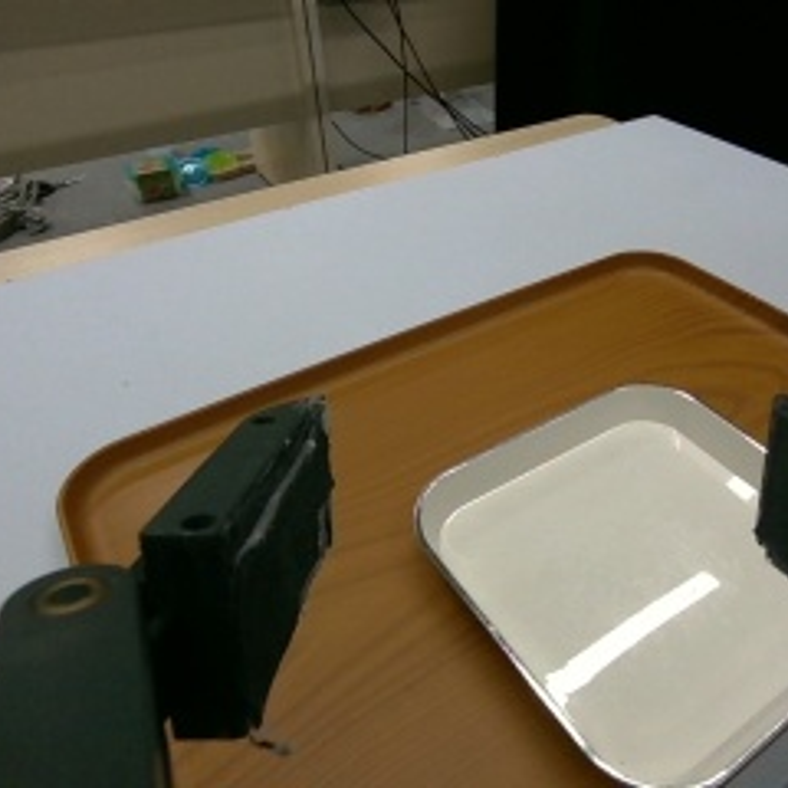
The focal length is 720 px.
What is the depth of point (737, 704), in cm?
24.7
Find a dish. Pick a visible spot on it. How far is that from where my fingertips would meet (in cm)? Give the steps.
Where the fingertips would meet: at (553, 441), depth ≈ 11.4 cm
Dish: at (618, 576), depth ≈ 28.8 cm
Forward = object depth − fingertip depth = 28.8 − 11.4 = 17.4 cm
Right of the fingertips ≈ 4.1 cm
Down from the fingertips ≈ 6.6 cm
Total distance = √(forward² + right² + down²) = √(17.4² + 4.1² + 6.6²) = 19.1 cm
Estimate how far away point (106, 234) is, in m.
0.633
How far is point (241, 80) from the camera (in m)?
1.612
